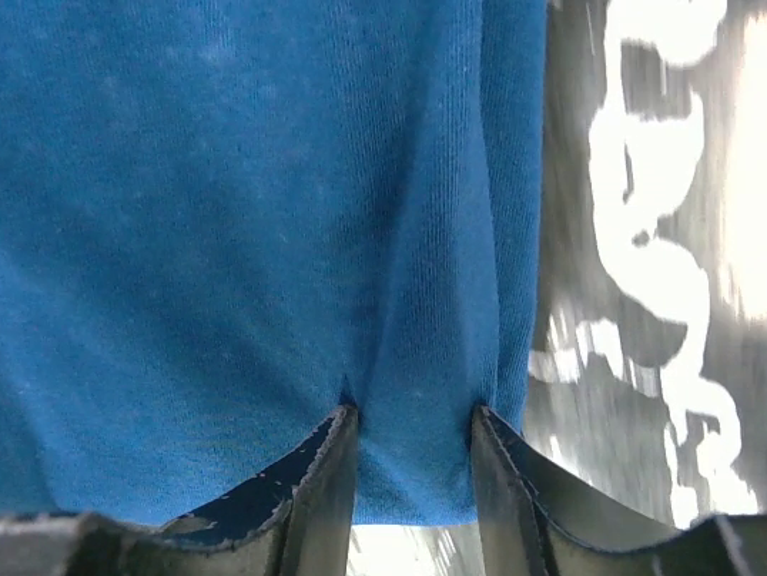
Question: is the gripper right of the blue cloth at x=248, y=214
(yes/no)
Answer: Yes

Question: If the hand keeps moving straight where it points, how far until the fingertips are level with the blue cloth?
Answer: The axial distance from the jaws to the blue cloth is 22 mm.

